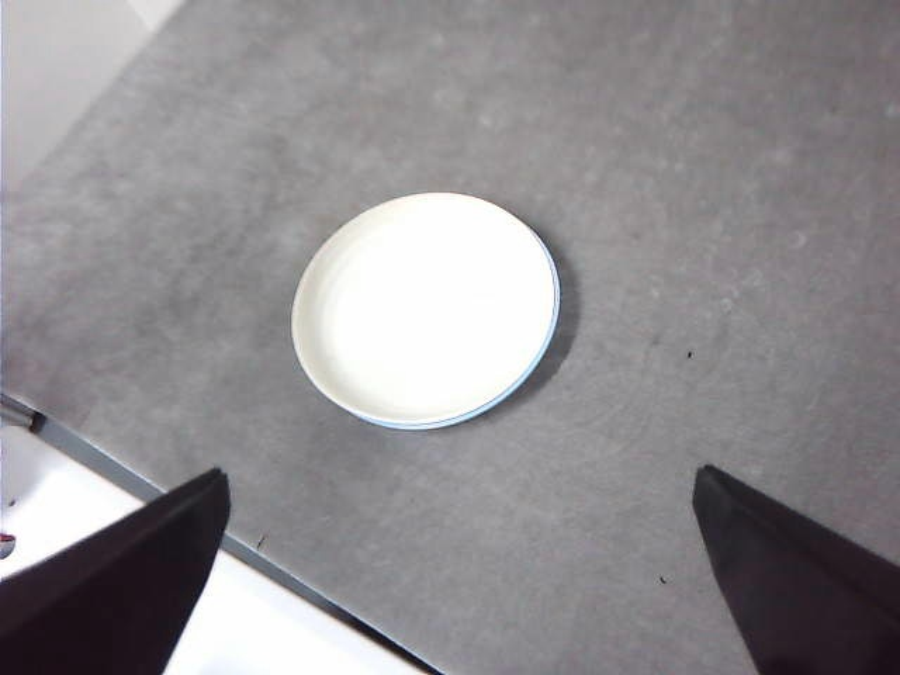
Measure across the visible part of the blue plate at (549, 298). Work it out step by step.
Real size: about 19.9 cm
Edge pixels: (333, 403), (518, 218)
Apparent size = sqrt((518 - 333)^2 + (403 - 218)^2) = 262 px
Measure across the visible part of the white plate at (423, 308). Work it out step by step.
Real size: about 19.9 cm
Edge pixels: (333, 403), (518, 218)
Apparent size = sqrt((518 - 333)^2 + (403 - 218)^2) = 262 px
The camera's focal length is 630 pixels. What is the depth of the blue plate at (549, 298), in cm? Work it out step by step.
Distance from the camera = focal length * real size / apparent size = 630 * 19.9 / 262 = 47.9 cm
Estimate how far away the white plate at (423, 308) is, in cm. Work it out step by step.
Distance from the camera = focal length * real size / apparent size = 630 * 19.9 / 262 = 47.9 cm
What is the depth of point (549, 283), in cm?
46.9
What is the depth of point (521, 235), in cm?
48.8
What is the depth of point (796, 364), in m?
0.415
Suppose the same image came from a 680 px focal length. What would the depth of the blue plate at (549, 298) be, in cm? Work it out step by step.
Distance from the camera = focal length * real size / apparent size = 680 * 19.9 / 262 = 51.6 cm
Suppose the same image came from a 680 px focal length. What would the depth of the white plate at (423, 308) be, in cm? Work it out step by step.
Distance from the camera = focal length * real size / apparent size = 680 * 19.9 / 262 = 51.6 cm
